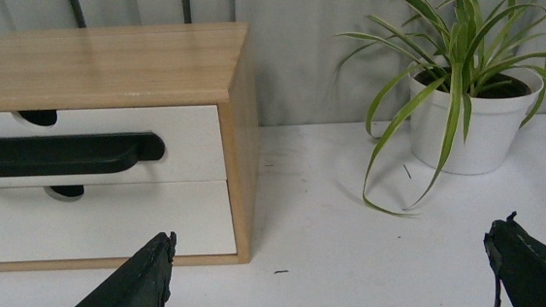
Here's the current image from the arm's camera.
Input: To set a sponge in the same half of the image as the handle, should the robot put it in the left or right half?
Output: left
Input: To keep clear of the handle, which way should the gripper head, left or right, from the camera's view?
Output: right
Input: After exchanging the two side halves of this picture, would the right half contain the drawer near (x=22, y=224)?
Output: yes
